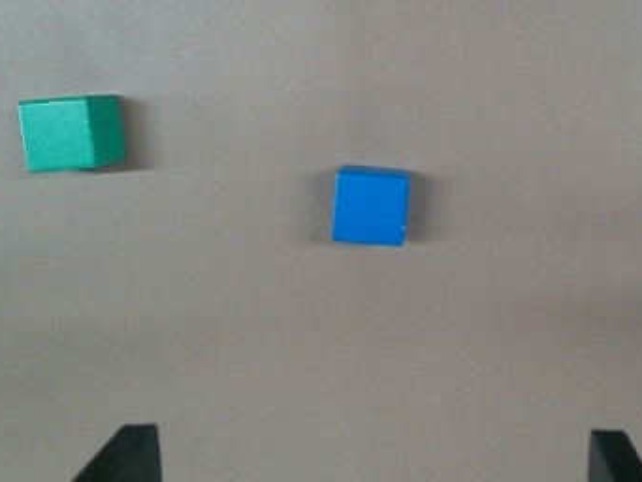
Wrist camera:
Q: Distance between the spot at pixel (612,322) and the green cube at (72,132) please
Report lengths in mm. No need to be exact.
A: 419 mm.
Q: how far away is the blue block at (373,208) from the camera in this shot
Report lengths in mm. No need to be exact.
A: 502 mm.
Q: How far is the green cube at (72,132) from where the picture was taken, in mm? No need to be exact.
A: 527 mm.
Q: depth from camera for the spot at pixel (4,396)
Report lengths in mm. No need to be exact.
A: 631 mm.
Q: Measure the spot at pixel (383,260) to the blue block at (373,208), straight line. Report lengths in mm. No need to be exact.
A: 72 mm.
